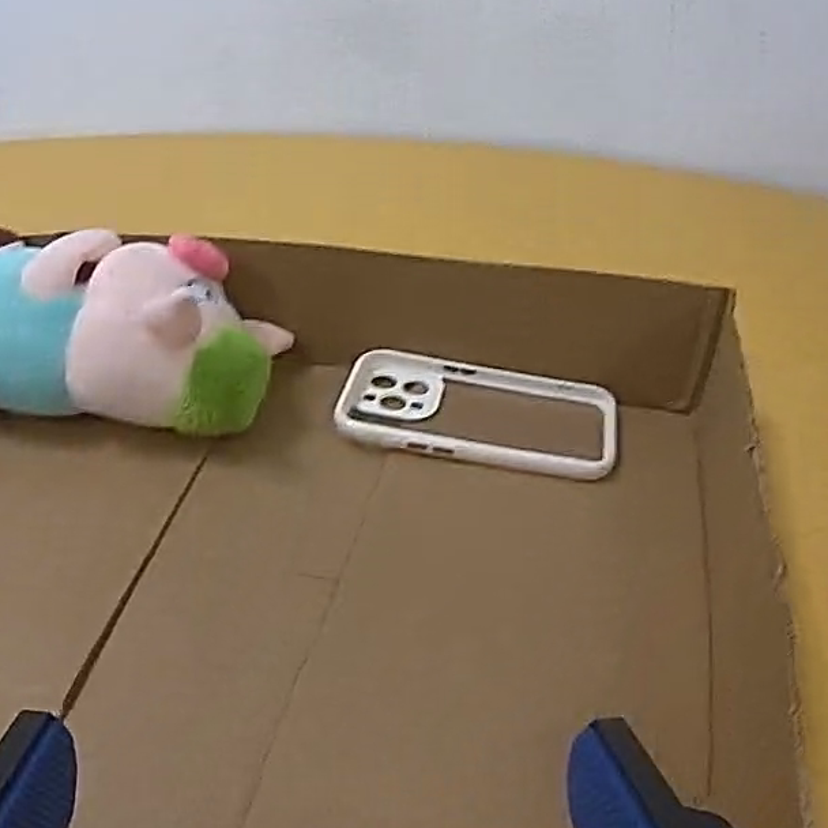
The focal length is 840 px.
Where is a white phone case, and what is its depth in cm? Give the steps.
Location: (399, 399)
Edge pixels: (342, 390), (615, 438)
Size in the image = √((615 − 342)² + (438 − 390)²) = 277 px
Actual size ≈ 15.2 cm
Depth = focal length × actual size ÷ size in the image = 840 × 15.2 ÷ 277 = 46.1 cm
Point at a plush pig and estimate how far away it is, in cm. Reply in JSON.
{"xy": [90, 319], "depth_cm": 40.0}
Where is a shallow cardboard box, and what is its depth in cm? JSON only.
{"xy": [324, 670], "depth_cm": 33.2}
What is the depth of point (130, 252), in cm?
40.3
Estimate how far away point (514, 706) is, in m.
0.32
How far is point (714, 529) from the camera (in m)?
0.36
